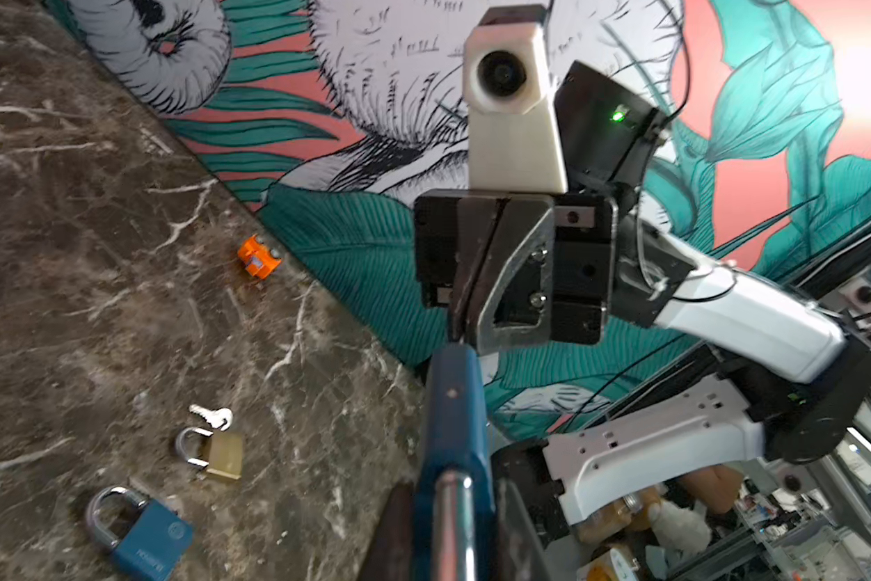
approx. length of the blue padlock located at (147,554) ... 6.3 centimeters
further back: the brass padlock located at (221,449) or the blue padlock located at (147,554) ... The brass padlock
